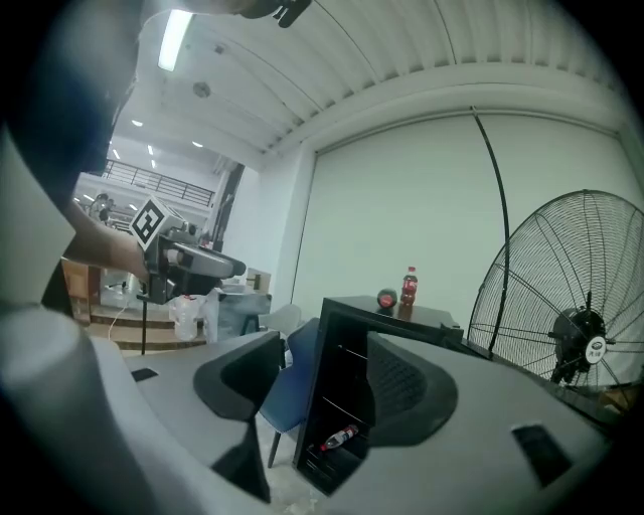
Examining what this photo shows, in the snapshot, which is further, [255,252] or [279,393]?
[255,252]

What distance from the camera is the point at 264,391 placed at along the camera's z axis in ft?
0.224

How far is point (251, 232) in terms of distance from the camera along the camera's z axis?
208.3cm

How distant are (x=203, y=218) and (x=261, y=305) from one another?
6.456 m

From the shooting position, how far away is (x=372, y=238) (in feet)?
3.716

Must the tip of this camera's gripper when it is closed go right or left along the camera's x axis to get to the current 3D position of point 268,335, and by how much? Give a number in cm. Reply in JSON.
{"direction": "left", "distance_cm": 2.9}

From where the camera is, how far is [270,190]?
192.6 cm

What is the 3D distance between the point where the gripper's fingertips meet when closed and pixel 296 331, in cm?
99.4

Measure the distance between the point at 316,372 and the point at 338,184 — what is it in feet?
4.954

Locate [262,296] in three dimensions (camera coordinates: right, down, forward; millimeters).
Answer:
(-588, 363, 1384)

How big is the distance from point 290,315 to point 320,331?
2.854ft

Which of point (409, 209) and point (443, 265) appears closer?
point (443, 265)

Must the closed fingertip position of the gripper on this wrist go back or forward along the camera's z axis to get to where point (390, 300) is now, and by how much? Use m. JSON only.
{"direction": "forward", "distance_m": 0.296}

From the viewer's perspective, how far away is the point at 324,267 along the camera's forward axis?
1400 mm

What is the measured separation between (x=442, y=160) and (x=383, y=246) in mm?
798

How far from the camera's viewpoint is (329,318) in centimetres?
45.3

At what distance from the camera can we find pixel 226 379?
0.047 meters

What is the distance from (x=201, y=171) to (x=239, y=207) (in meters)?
4.954

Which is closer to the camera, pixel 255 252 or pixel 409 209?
pixel 409 209

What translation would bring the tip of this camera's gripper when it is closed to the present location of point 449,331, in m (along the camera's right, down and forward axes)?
(0.255, 0.091, 0.126)

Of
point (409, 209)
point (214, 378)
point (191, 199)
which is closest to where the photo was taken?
point (214, 378)

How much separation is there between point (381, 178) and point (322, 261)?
2.944 feet

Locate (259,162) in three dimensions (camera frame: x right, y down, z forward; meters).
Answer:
(-1.101, -1.651, 2.248)

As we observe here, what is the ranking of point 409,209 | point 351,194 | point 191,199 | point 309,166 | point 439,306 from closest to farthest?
point 439,306
point 409,209
point 351,194
point 309,166
point 191,199

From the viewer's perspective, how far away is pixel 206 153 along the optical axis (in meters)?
4.444

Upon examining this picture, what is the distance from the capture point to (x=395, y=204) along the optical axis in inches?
40.98

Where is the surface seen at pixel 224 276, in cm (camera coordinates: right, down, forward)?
(-14.5, 2.6, 20.1)
